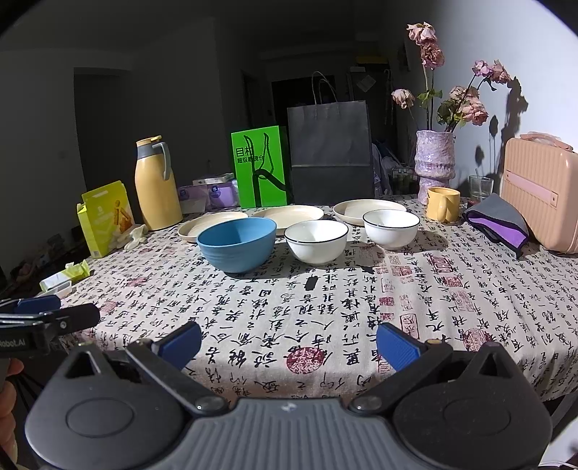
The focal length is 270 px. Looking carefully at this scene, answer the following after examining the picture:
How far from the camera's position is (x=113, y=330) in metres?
0.355

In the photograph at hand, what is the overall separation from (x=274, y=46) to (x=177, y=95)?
2137mm

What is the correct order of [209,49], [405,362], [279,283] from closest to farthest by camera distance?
[405,362]
[279,283]
[209,49]

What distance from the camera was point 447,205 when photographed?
0.587 metres

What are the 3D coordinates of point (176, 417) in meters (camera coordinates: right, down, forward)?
(-0.025, 0.034, 0.048)

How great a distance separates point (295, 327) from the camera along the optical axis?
0.342 metres

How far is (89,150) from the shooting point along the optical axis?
2.362 metres

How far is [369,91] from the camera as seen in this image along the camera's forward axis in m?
2.775

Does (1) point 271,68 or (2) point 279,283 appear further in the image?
(1) point 271,68

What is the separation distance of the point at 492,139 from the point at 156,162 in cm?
130.2

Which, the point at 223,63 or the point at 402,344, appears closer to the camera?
the point at 402,344

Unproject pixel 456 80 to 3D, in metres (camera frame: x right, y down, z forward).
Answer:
(0.922, -1.001, 1.021)

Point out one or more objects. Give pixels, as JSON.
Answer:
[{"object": "blue bowl", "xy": [237, 244]}]

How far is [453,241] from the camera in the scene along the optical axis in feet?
1.711

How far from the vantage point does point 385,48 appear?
96.05 inches

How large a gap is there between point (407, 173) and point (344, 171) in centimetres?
160.9

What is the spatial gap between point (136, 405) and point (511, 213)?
71.5 cm

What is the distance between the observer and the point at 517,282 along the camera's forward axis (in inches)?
13.65
